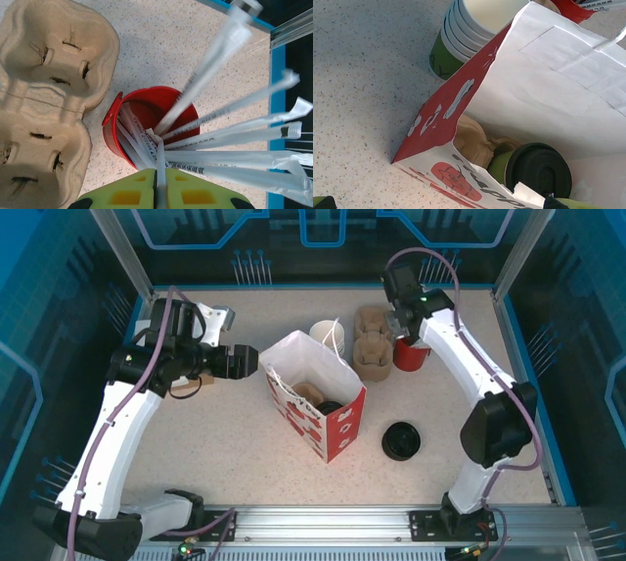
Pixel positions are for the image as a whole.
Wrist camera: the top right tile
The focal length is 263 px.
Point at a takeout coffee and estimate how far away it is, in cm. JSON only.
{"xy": [537, 169], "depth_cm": 30.4}
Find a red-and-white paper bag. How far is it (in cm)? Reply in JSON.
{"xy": [570, 81], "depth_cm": 23.6}
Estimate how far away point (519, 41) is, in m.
0.20
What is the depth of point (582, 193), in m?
0.31
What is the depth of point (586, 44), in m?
0.19
